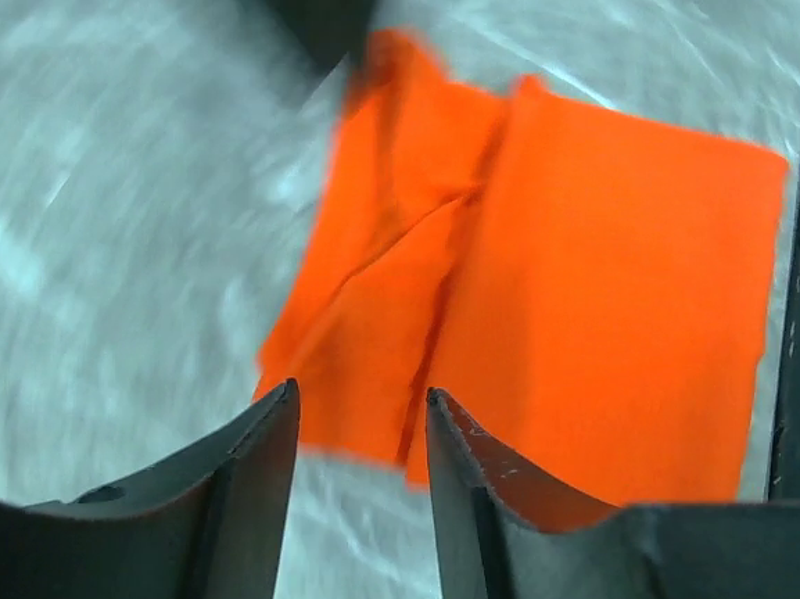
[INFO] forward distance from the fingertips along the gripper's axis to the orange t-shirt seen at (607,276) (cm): 11.2
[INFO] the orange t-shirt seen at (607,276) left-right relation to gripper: right
